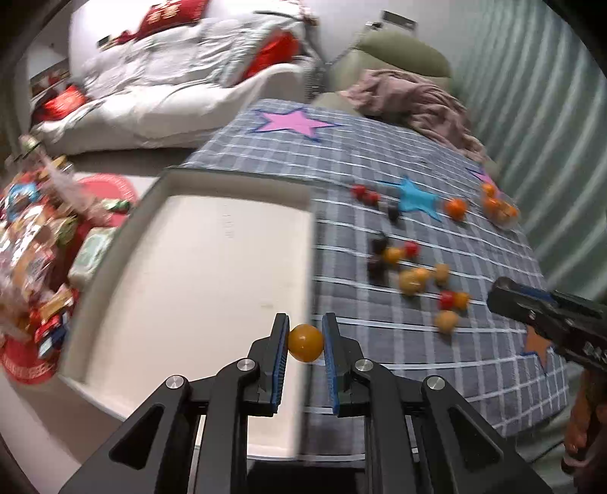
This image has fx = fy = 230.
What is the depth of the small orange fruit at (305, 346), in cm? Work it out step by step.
True size ≈ 2.0 cm
Edges: (305, 323), (305, 363)
Size in pixels = 363 − 323 = 40 px
Distance from the camera = focal length × true size ÷ size in pixels = 230 × 2.0 ÷ 40 = 11.5 cm
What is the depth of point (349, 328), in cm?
21.0
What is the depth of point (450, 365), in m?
0.20
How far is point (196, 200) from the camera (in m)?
0.28
